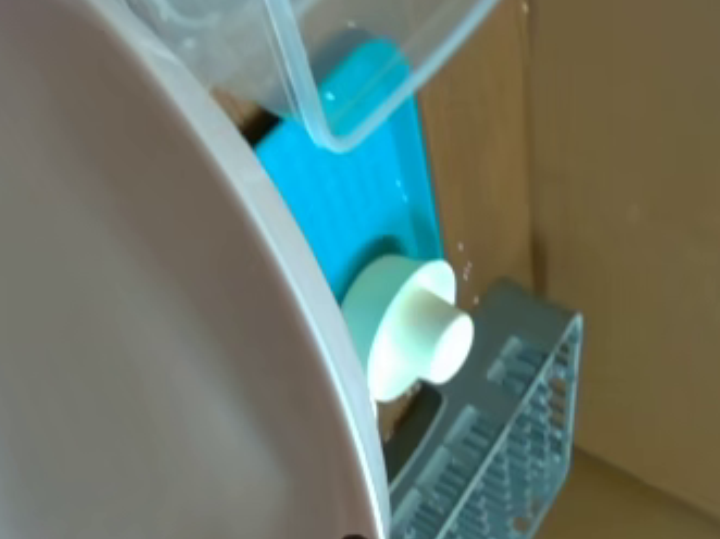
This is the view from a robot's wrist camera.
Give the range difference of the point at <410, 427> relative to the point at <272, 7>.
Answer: 489 millimeters.
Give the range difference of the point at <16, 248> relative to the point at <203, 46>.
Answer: -218 millimeters.
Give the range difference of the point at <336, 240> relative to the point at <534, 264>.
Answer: -390 millimeters.
